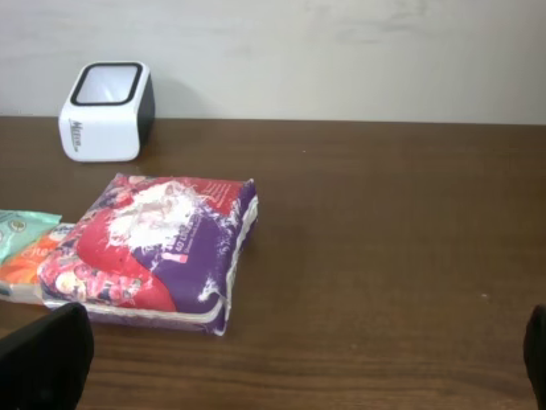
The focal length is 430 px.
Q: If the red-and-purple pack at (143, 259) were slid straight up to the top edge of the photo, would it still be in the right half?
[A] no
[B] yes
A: A
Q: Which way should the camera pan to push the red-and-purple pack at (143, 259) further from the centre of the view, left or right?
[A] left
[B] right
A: B
